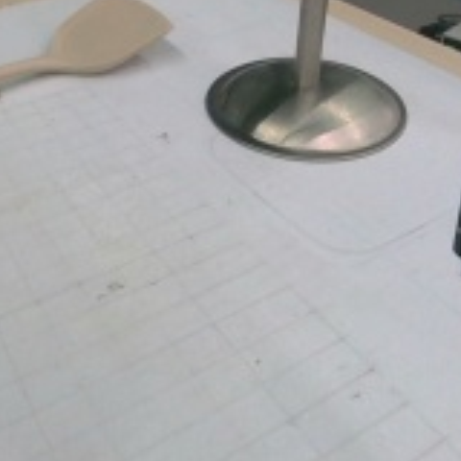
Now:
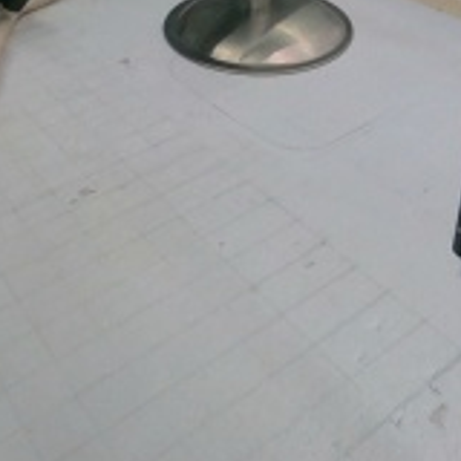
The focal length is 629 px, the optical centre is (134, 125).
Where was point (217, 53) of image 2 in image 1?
[260, 132]
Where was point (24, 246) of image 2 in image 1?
[45, 346]
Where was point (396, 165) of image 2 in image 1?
[453, 279]
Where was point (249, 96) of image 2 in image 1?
[293, 185]
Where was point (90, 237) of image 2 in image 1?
[116, 341]
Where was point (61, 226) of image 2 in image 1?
[86, 325]
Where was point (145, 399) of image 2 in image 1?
out of view
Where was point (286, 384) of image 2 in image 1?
out of view
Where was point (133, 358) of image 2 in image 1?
out of view
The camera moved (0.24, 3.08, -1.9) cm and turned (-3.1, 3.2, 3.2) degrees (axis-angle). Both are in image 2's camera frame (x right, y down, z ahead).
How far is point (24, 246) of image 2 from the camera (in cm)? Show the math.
Same point in image 1: (45, 346)
Lens distortion: small
Corrected for the turn = (45, 346) rotated by (3.1, -3.2, -3.2) degrees = (22, 316)
Shift in y = 316 - 246 = 70 px
Pixels from centre = 316 - 125 = 191 px
Depth = (focal length · move down - pixels from centre · move ahead) / shift = (629 · 3.08 - 191 · (-1.9)) / 70 = (1937.32 - (-362.9)) / 70 = 2300.22 / 70 = 32.9 cm
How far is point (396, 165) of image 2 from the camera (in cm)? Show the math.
Same point in image 1: (453, 279)
Lens distortion: small
Corrected for the turn = (453, 279) rotated by (3.1, -3.2, -3.2) degrees = (414, 224)
Shift in y = 224 - 165 = 59 px
Pixels from centre = 224 - 125 = 99 px
Depth = (focal length · move down - pixels from centre · move ahead) / shift = (629 · 3.08 - 99 · (-1.9)) / 59 = (1937.32 - (-188.1)) / 59 = 2125.42 / 59 = 36.0 cm
